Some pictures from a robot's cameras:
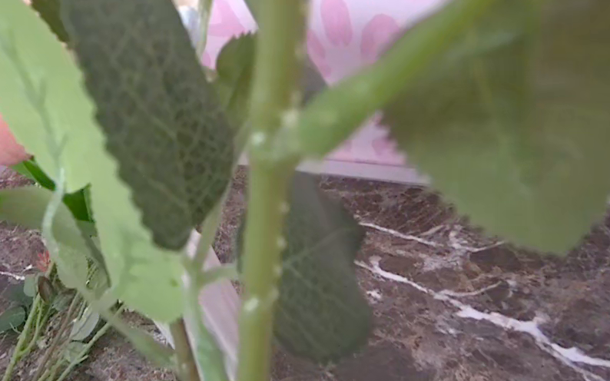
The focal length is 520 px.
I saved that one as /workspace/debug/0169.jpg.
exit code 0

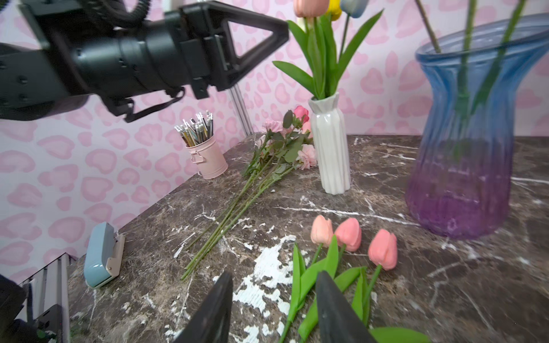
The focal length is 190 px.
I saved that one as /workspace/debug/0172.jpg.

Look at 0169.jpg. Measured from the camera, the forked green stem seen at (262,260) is 6.8 cm away.
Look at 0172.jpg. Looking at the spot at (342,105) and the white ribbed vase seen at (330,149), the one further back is the spot at (342,105).
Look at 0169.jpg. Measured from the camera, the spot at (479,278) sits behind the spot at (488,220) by 37.6 cm.
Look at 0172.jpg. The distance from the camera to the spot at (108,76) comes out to 18.3 cm.
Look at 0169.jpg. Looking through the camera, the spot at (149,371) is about 46.6 cm away.
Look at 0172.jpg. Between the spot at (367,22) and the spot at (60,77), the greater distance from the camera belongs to the spot at (367,22).
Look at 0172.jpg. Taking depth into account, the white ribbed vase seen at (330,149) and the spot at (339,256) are 16.8 cm apart.
